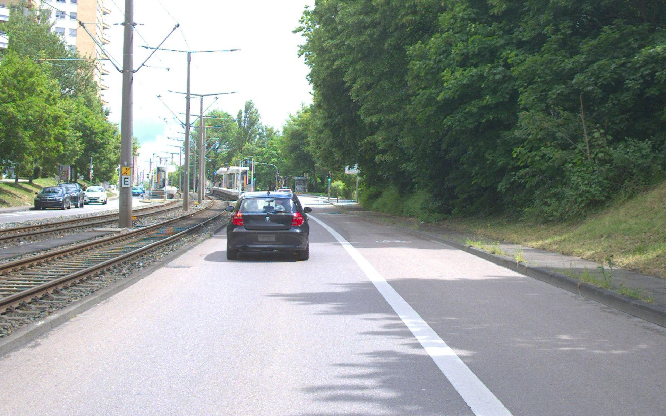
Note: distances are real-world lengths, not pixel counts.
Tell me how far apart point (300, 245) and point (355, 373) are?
44.4 feet

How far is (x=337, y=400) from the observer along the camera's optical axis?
28.6 ft

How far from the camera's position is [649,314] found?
1406 centimetres

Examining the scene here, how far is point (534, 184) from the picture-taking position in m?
38.3

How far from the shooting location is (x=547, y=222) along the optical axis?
3463 cm

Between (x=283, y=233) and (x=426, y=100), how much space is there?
1606 cm

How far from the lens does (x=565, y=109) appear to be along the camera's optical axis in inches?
1313

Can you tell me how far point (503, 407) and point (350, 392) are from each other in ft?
3.92

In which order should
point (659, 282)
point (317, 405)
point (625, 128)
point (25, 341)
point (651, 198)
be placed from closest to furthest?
point (317, 405) → point (25, 341) → point (659, 282) → point (651, 198) → point (625, 128)

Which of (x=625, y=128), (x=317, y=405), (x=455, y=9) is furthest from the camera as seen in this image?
(x=455, y=9)

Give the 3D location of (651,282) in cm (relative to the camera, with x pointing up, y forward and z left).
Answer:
(-118, 1799, -485)

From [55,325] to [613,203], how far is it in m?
20.9

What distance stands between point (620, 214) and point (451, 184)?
734 inches

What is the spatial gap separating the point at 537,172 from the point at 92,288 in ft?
61.6

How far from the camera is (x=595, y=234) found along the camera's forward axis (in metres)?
27.8

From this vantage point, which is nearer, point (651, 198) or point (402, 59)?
point (651, 198)

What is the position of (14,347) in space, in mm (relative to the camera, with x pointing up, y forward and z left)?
(-1276, 10624, 2826)

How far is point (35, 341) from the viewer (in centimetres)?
1130

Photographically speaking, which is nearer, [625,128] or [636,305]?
[636,305]

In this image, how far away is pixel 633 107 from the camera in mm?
31555

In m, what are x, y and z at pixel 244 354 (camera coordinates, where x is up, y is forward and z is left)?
(-1.38, 10.96, 0.80)

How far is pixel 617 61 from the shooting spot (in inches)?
1250

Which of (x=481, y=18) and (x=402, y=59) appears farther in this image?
(x=402, y=59)
